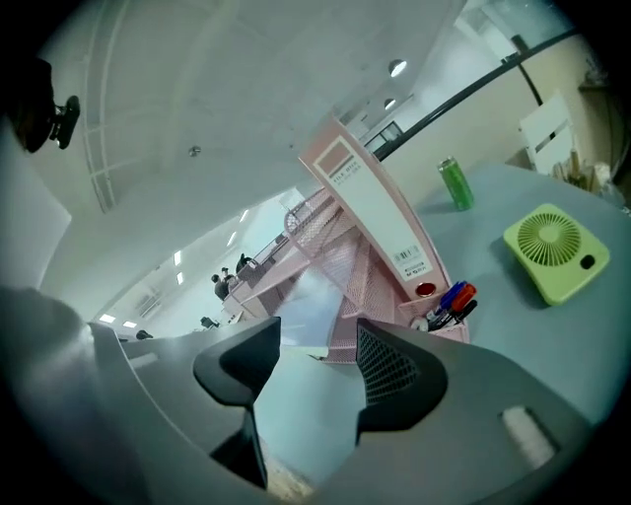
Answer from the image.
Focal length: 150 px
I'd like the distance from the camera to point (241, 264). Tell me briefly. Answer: Around 0.95 m.
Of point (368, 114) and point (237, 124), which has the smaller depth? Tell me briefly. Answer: Point (237, 124) is in front.
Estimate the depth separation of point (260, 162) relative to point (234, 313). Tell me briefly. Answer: Point (260, 162) is 1.76 m farther back.
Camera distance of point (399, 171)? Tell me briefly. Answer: Point (399, 171) sits about 0.52 m away.
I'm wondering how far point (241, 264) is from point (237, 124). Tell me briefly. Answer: Close to 3.09 m.
